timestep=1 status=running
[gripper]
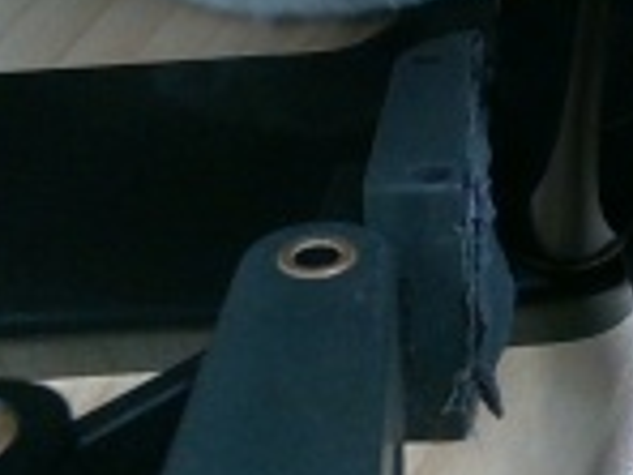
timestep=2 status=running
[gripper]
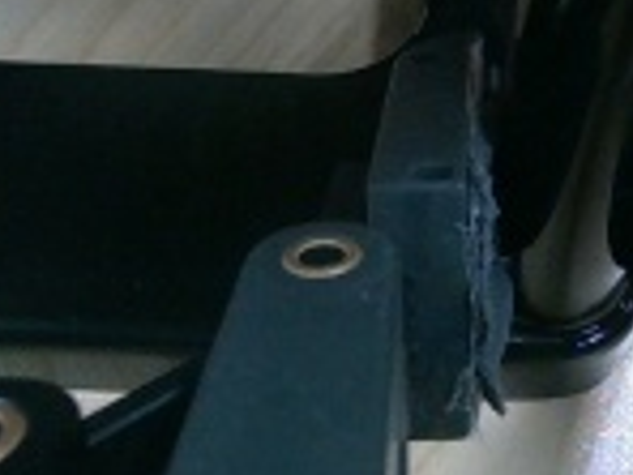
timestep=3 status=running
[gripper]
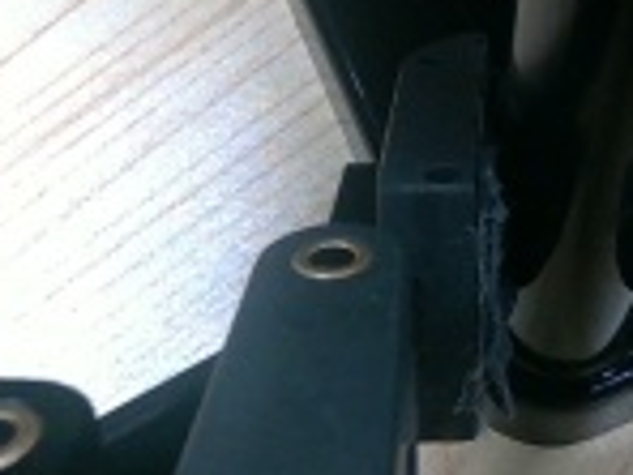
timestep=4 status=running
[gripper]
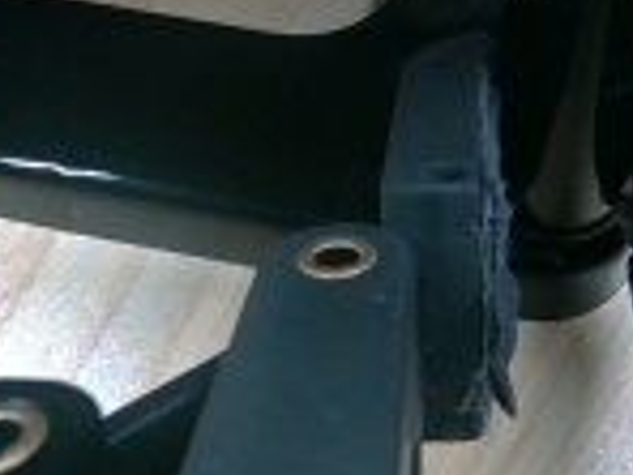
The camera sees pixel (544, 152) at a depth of 9 cm.
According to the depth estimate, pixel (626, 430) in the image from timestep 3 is 10 cm from the camera.
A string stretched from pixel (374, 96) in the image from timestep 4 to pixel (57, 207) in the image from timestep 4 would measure 4 cm.
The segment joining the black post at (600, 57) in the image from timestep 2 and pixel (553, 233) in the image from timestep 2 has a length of 2 cm.
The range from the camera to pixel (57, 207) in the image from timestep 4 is 13 cm.
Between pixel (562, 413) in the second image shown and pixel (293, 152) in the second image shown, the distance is 5 cm.
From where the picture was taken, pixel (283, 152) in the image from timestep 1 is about 12 cm away.
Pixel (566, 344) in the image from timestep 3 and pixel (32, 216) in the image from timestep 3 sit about 7 cm from each other.
